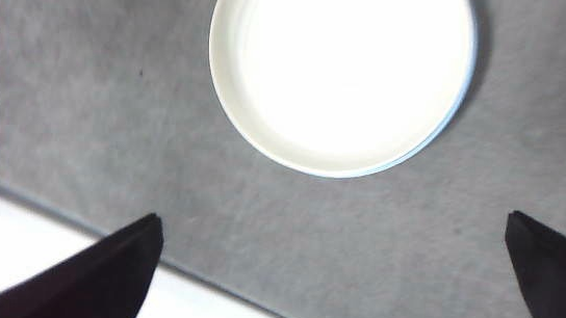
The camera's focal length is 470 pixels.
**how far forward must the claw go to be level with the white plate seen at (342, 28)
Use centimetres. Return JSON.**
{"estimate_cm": 27.6}

